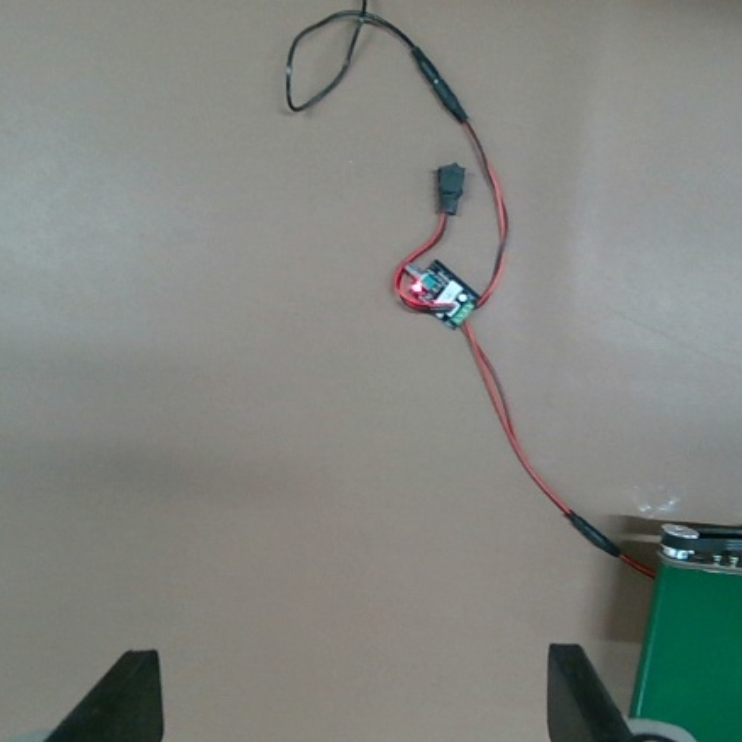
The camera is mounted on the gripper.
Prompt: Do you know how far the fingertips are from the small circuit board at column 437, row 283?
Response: 16.1 inches

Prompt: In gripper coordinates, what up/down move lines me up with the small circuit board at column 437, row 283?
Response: up: 5.3 inches

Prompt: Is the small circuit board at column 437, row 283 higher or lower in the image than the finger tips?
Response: higher

